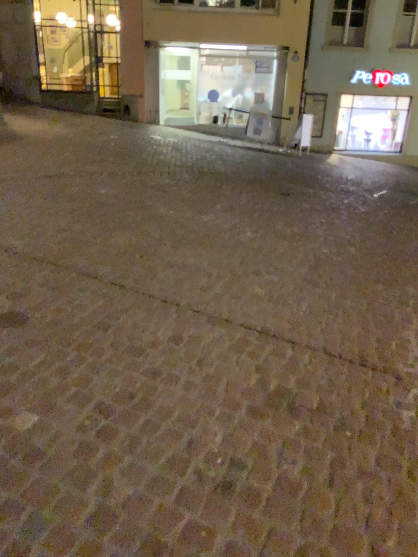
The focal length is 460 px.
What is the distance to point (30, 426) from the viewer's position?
1.74 m

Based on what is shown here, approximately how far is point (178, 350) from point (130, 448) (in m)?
0.72

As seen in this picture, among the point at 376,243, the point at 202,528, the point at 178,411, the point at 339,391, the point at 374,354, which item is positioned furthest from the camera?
the point at 376,243

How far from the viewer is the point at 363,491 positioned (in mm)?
1618

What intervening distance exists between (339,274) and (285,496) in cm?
241

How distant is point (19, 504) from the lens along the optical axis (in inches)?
55.9

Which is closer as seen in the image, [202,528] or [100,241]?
[202,528]

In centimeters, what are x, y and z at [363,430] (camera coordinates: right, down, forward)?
(65, 67, 192)

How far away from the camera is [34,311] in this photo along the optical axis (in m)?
2.55

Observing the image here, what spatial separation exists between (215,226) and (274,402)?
8.97 feet

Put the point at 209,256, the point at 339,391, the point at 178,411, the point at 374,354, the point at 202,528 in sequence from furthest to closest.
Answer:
the point at 209,256, the point at 374,354, the point at 339,391, the point at 178,411, the point at 202,528

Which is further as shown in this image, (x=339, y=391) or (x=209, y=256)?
(x=209, y=256)

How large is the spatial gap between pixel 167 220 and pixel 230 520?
339 cm

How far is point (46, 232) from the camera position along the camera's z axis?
3.74 m

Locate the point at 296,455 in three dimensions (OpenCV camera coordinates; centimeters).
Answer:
(34, 70, 175)

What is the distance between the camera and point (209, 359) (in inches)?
90.7

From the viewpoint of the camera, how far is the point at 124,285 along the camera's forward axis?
299cm

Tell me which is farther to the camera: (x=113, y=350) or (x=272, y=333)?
(x=272, y=333)

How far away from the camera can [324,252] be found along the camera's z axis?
421 centimetres

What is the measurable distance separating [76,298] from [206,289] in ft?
2.83

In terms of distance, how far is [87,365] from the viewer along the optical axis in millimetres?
2133

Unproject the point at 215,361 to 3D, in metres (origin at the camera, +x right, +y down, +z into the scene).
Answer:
(0.04, 0.45, 2.29)

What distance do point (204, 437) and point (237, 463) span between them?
17 cm
